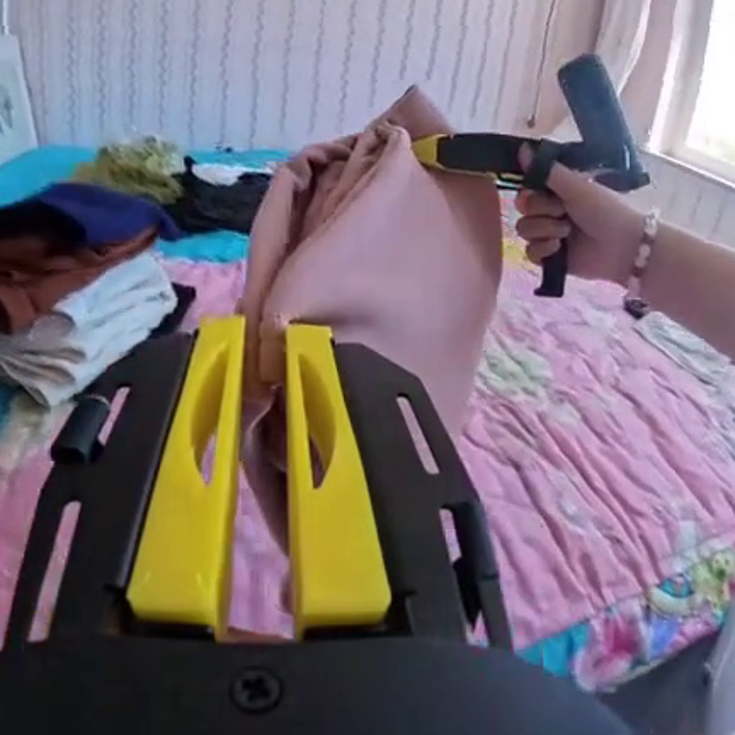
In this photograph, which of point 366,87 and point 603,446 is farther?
point 366,87

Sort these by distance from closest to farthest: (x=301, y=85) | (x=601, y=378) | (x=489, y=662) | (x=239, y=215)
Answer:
(x=489, y=662)
(x=601, y=378)
(x=239, y=215)
(x=301, y=85)

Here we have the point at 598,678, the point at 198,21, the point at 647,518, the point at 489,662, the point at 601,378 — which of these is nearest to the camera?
the point at 489,662

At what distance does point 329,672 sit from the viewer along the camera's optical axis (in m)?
0.05

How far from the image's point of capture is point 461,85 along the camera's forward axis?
2027 mm

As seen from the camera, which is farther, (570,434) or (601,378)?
(601,378)

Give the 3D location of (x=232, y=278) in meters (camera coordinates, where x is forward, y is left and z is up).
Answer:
(0.938, 0.273, 0.181)

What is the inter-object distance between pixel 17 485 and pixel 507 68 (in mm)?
2500

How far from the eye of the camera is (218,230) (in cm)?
112.3

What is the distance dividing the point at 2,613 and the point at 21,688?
0.46 metres

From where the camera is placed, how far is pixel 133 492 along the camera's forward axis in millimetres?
71

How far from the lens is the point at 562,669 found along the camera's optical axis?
46.2 cm

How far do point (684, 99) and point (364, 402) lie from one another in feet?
8.94

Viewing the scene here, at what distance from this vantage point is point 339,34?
5.687 ft

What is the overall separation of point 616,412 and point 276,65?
5.954 feet

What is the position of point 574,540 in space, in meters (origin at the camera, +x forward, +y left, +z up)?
(0.560, -0.261, -0.214)

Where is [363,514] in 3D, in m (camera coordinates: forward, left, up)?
(0.078, 0.000, -0.024)

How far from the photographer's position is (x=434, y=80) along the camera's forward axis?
1.98 metres

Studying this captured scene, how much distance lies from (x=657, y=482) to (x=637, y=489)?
0.05m

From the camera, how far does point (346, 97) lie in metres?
1.91

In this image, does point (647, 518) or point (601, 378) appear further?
point (601, 378)

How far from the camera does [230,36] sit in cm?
159.8

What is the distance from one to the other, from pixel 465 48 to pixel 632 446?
1979 mm
